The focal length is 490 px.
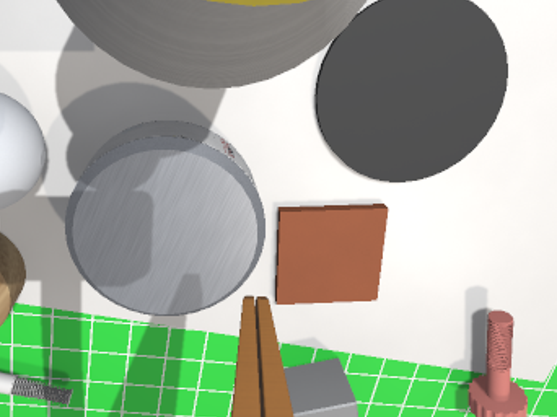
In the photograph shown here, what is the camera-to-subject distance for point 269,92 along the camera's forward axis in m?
0.219

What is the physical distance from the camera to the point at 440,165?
244 mm

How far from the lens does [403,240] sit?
0.864ft

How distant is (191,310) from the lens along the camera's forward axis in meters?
0.218

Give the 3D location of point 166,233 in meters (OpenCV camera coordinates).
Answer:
(-0.047, 0.010, 0.201)

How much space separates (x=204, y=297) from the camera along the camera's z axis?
216 mm

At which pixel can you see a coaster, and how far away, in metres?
(411,85), 0.225 metres

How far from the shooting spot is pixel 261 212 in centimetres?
20.7

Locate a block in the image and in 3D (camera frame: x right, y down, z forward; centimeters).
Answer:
(323, 409), at (2.1, 10.0, 25.8)

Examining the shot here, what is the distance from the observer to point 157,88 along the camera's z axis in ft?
0.686

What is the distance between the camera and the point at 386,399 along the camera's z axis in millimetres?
309

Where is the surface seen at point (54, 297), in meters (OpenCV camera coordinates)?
(-0.116, 0.046, 0.243)

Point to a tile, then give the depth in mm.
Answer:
(329,253), 252 mm

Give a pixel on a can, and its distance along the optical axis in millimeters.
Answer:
(165,219), 198 millimeters
